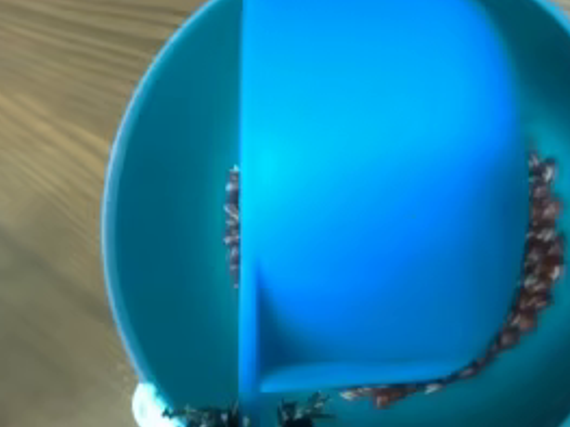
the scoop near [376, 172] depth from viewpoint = 3.8 inches
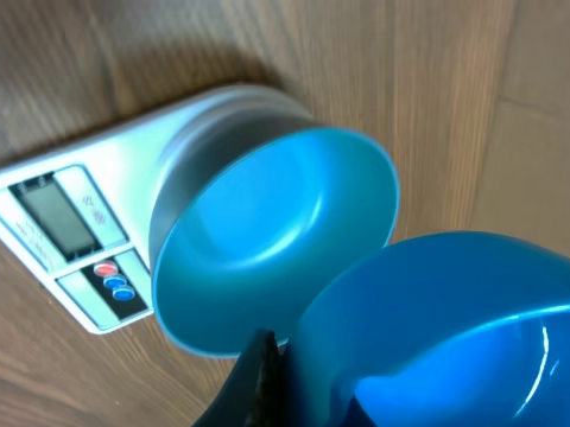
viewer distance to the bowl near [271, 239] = 12.1 inches
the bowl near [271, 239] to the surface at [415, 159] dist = 8.1 inches
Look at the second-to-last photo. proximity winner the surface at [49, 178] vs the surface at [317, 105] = the surface at [317, 105]
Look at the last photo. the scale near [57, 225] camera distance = 9.4 inches
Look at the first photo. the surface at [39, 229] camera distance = 15.0 inches
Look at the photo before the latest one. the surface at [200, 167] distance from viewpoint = 10.5 inches
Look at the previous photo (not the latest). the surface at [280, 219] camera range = 3.6 inches
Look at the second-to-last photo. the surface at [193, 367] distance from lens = 9.5 inches
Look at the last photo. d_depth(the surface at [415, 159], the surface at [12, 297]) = 6.1 inches
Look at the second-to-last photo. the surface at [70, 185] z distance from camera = 14.8 inches
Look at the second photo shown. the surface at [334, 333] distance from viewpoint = 3.0 inches
